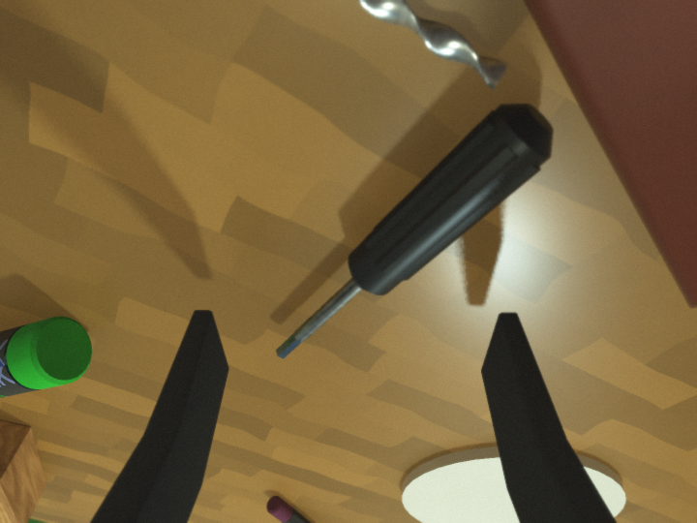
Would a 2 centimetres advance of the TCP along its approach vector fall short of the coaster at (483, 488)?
Nope.
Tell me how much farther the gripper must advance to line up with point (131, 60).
Looking down the gripper's axis, the fingertips are behind point (131, 60) by 1.6 centimetres.
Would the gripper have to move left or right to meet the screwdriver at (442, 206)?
With the gripper as reference, the screwdriver at (442, 206) sits to the right.
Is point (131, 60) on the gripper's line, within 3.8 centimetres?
Nope.
